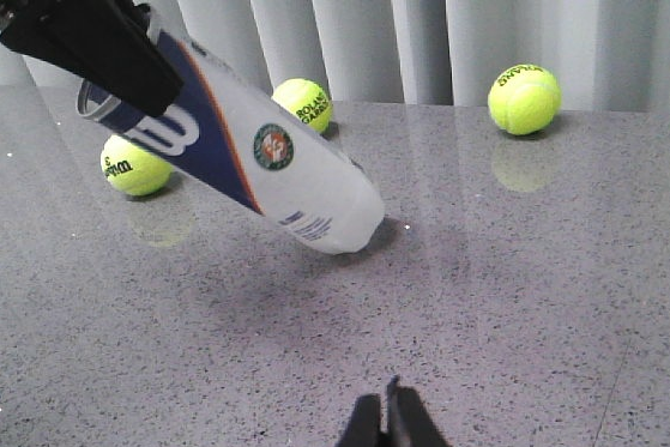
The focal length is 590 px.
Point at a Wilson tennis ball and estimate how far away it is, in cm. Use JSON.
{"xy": [302, 96], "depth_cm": 63.7}
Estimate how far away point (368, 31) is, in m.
0.718
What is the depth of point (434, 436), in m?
0.094
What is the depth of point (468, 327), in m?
0.362
